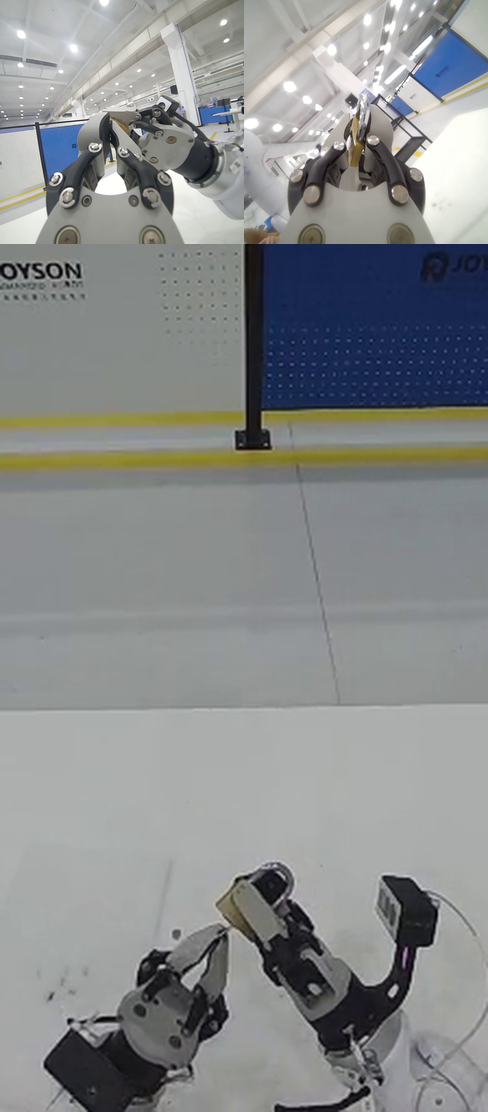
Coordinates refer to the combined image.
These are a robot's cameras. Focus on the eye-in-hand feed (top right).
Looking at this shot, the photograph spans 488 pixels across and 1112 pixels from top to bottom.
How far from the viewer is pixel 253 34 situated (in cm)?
150.8

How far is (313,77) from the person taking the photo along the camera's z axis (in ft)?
10.17

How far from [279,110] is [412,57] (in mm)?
5263

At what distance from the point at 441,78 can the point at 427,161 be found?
2632 mm

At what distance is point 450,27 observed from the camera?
1.67m

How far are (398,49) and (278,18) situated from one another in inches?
160.72

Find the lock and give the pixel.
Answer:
(354,150)

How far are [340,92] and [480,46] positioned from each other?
414.3cm

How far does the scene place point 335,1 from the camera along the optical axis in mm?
2008

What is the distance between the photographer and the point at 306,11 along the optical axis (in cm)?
180.9

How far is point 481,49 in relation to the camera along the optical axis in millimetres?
1615

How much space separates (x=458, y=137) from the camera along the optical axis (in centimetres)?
46.8

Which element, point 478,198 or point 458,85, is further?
point 458,85

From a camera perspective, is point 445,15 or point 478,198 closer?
point 478,198

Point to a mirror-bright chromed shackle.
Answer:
(364, 109)

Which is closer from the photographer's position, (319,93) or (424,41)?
(319,93)

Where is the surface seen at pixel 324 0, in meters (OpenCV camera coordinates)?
(-0.754, -2.248, 1.865)

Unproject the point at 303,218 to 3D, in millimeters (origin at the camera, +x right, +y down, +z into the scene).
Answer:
(-28, 43, 50)

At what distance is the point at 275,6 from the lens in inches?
56.20
